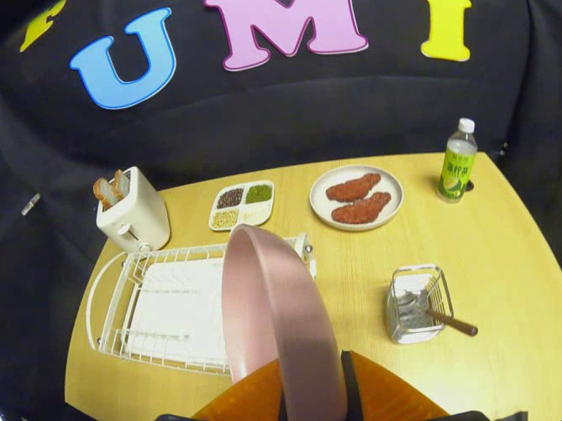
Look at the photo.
Prompt: The point at <229, 146> is less than 2000 mm from camera, true? (yes/no)
Response: yes

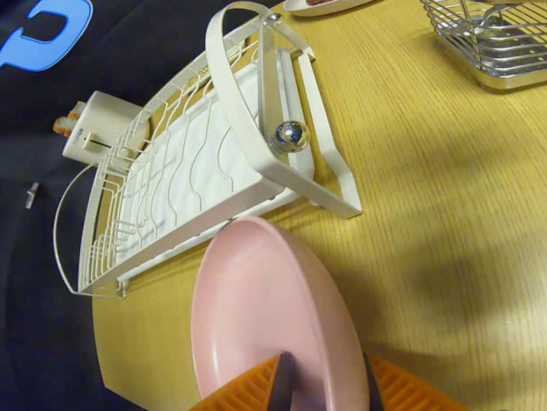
Prompt: The point at <494, 229> is less than 280 mm from camera, true? (yes/no)
Response: yes

